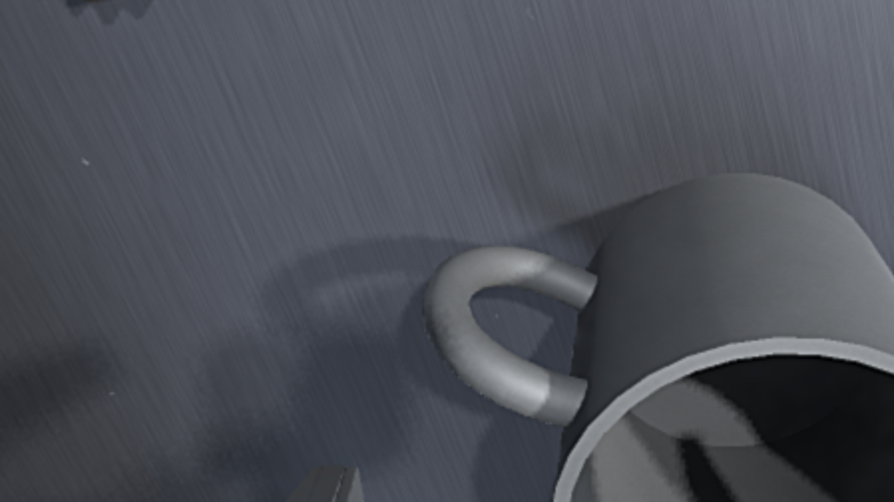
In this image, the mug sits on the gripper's right.
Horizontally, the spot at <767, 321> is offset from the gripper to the right.
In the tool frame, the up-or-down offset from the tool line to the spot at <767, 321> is 15 mm up.
